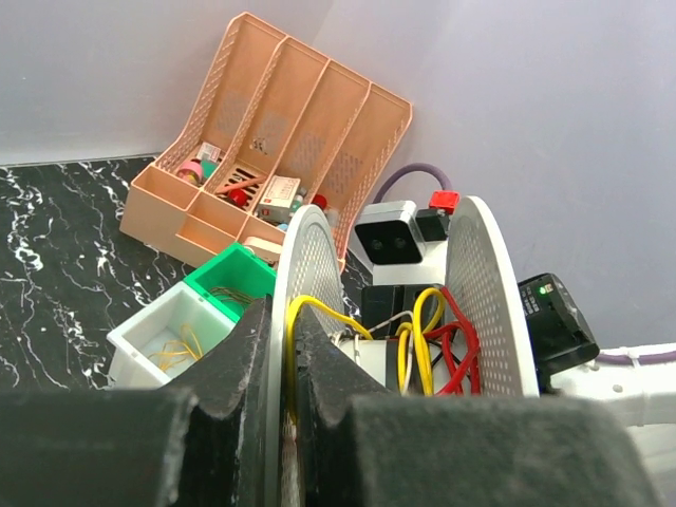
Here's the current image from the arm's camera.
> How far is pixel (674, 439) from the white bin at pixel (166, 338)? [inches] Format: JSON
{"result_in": 20.9}
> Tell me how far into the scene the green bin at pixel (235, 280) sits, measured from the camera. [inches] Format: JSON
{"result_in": 25.7}
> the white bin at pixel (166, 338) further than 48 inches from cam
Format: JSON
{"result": false}
